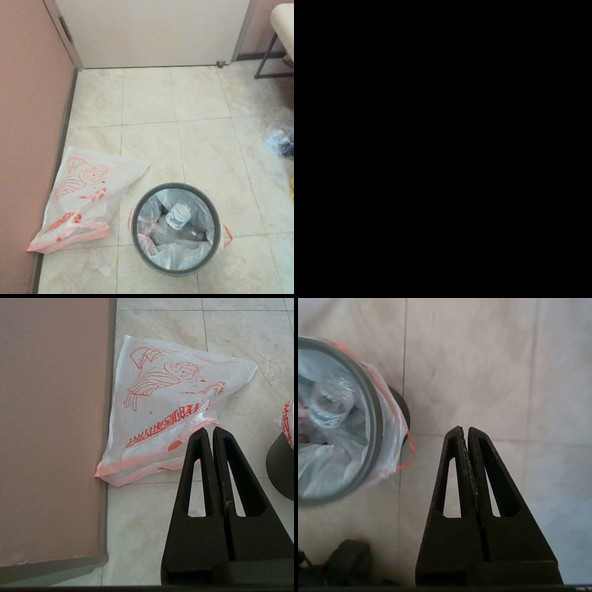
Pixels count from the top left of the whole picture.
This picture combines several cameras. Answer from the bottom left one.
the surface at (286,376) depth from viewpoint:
815 mm.
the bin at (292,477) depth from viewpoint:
550 mm.
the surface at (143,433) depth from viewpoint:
546 mm.
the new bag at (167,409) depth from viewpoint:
530 mm.
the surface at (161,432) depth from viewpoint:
486 mm.
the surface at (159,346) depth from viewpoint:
816 mm.
